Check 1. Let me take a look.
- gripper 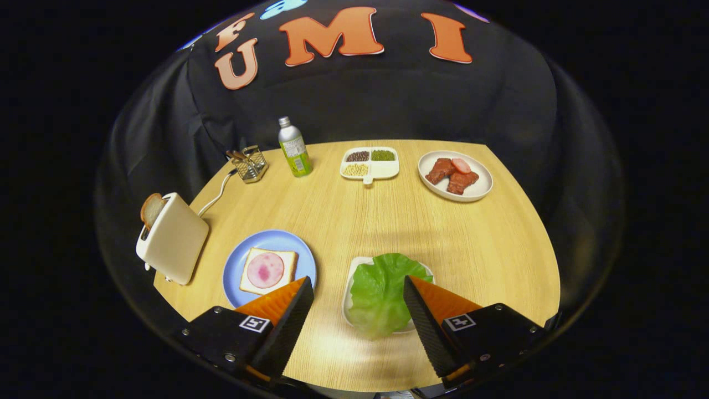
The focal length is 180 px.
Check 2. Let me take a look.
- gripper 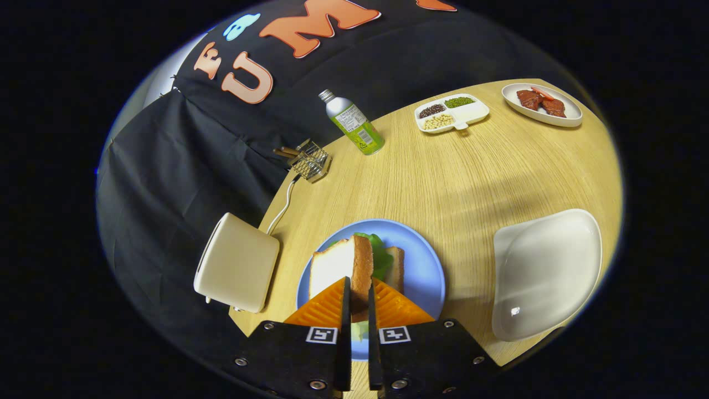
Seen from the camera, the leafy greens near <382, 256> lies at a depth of 7.2 inches.
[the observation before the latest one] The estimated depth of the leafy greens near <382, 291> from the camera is 6.5 inches.
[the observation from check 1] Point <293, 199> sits 17.4 inches from the camera.
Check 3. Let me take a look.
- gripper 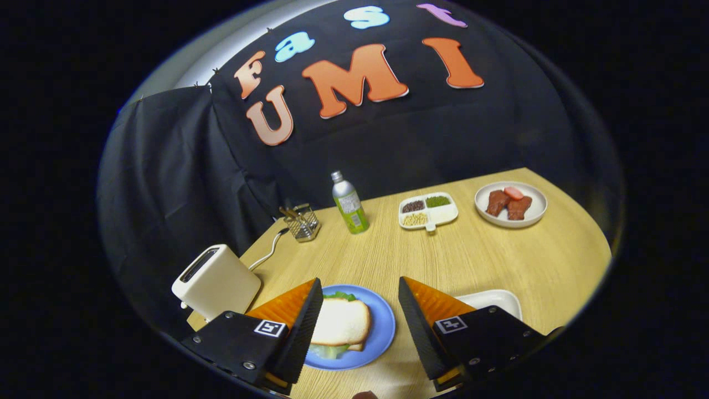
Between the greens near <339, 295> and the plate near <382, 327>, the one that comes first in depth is the plate.
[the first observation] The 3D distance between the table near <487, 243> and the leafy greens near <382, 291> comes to 9.9 inches.
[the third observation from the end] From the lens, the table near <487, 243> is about 11.0 inches away.
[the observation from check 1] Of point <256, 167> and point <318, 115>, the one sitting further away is point <318, 115>.
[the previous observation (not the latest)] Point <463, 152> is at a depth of 9.6 inches.
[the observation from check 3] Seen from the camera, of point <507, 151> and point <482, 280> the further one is point <507, 151>.
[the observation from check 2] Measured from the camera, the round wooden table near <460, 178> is 8.7 inches away.
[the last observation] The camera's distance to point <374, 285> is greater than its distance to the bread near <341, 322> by 3.8 inches.
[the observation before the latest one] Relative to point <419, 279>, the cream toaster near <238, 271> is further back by 4.6 inches.
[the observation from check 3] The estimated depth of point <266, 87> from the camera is 25.0 inches.
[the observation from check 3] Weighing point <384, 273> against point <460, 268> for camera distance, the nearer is point <460, 268>.
